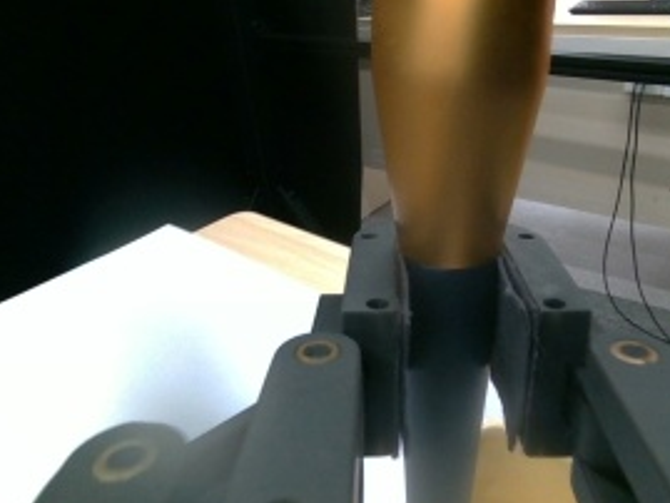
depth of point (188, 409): 392 millimetres.
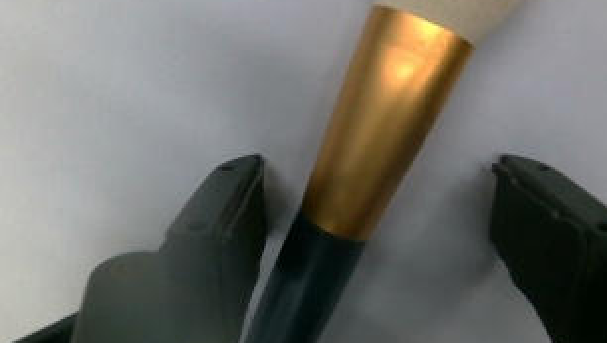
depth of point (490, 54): 96 millimetres.
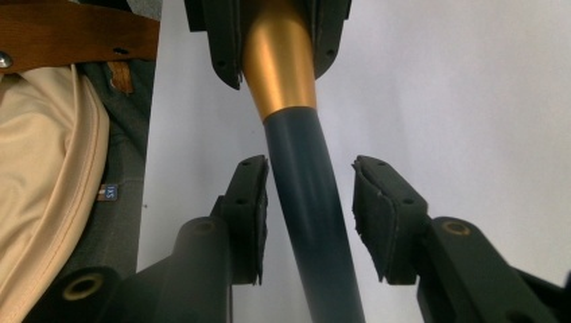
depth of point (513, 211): 153 millimetres.
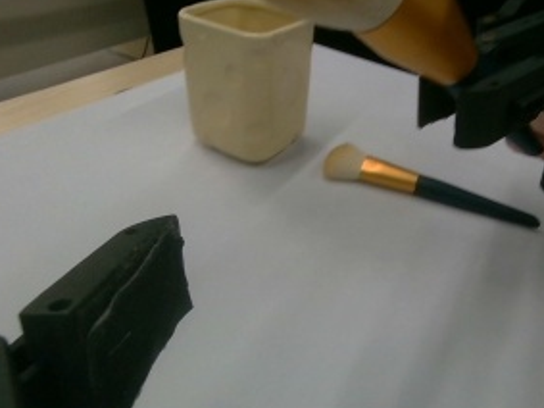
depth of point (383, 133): 403 millimetres.
